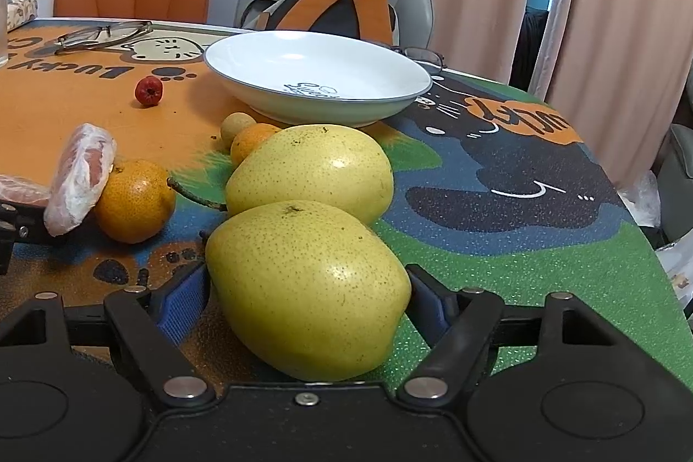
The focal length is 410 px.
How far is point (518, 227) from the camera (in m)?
0.24
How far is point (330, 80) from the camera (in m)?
0.40
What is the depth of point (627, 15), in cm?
119.0
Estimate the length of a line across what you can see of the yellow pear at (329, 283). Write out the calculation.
Actual size ≈ 5.4 cm
Edges: (226, 317), (398, 261)
Size in the image = √((398 - 226)² + (317 - 261)²) = 181 px
